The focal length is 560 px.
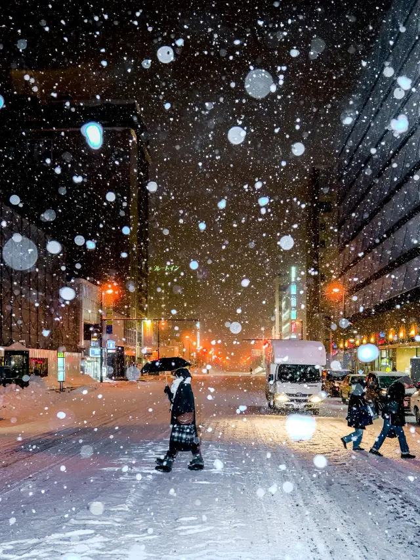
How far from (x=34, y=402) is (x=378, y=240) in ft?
135

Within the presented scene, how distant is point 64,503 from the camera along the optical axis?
7.38m

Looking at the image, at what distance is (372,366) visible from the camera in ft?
206

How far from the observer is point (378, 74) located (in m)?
60.0

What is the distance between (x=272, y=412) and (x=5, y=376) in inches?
722

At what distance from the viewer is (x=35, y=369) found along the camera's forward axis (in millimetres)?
48906

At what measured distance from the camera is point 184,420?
9711 mm

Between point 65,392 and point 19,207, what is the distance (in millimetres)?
19666

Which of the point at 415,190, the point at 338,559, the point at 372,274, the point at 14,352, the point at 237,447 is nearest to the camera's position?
the point at 338,559

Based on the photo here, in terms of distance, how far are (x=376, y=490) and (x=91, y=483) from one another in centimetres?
435

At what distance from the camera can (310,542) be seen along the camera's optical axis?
588 centimetres

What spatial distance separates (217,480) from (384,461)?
3.94 m

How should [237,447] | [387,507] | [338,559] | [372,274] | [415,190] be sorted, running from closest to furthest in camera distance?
[338,559] < [387,507] < [237,447] < [415,190] < [372,274]

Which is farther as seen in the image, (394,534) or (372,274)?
(372,274)

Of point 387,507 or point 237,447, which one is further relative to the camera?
point 237,447

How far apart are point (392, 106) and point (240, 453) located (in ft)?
159

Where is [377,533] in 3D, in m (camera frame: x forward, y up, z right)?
(6.17, -2.80, 1.85)

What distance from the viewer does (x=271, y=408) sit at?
24734 millimetres

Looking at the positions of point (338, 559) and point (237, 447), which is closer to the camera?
point (338, 559)

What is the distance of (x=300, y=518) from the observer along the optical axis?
6.77 m

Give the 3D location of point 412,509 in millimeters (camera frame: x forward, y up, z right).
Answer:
(7207, -2960, 2617)

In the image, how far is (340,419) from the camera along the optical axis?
2081 cm

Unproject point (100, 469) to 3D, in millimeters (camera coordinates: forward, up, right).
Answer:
(9875, -3347, -1947)
